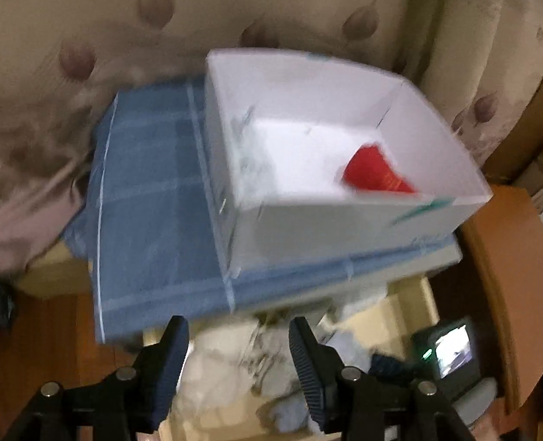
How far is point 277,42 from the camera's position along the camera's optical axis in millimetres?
348

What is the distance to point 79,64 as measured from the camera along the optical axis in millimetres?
285

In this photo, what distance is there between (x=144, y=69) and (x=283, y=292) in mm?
405

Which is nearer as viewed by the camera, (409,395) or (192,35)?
(409,395)

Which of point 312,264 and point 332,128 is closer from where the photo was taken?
point 312,264

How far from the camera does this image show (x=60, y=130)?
1.171 feet

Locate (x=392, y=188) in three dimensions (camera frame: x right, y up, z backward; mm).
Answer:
(143, 40, -291)

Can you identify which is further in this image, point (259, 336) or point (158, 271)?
point (259, 336)

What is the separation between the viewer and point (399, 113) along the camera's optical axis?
0.374 m

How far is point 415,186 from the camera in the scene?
0.366 m

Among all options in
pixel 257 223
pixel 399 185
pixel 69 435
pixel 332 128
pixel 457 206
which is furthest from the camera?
pixel 332 128

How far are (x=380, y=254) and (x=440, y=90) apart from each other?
309 mm

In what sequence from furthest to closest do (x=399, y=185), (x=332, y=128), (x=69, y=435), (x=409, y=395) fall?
1. (x=332, y=128)
2. (x=399, y=185)
3. (x=409, y=395)
4. (x=69, y=435)

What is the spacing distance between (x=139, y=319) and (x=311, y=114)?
357 mm

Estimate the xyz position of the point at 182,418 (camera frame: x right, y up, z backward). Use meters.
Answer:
(-0.112, -0.261, -0.268)

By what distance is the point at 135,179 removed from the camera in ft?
0.937

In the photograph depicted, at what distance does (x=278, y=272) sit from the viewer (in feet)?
0.841

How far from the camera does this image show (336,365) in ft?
0.262

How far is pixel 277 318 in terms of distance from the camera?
0.339m

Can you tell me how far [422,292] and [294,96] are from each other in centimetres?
35.7

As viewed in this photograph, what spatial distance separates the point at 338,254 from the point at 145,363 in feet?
0.748

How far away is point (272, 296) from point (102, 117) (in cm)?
44.0

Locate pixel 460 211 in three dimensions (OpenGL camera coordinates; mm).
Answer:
(203, 16, -233)
